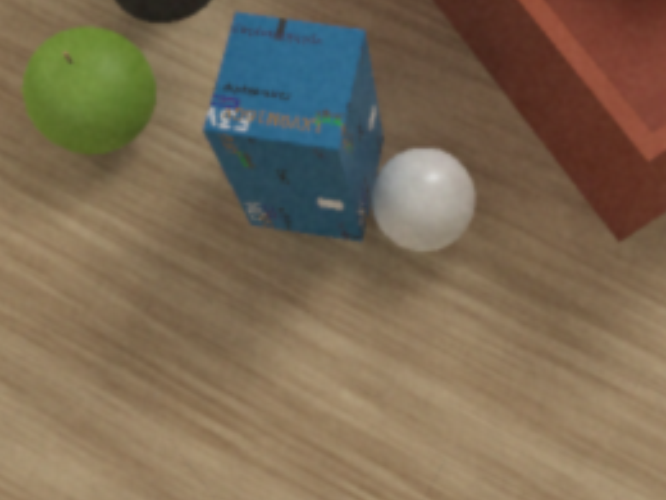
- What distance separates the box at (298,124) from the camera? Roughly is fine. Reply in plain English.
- The depth is 565mm.
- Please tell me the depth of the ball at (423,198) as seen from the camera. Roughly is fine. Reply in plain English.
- Estimated at 624mm.
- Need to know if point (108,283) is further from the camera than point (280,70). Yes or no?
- Yes.
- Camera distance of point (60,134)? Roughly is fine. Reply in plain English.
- Point (60,134) sits about 675mm away.
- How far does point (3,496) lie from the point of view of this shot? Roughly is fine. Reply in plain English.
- That's 656mm.
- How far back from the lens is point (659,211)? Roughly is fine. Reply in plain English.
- Close to 654mm.
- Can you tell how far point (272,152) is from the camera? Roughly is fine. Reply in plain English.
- That's 578mm.
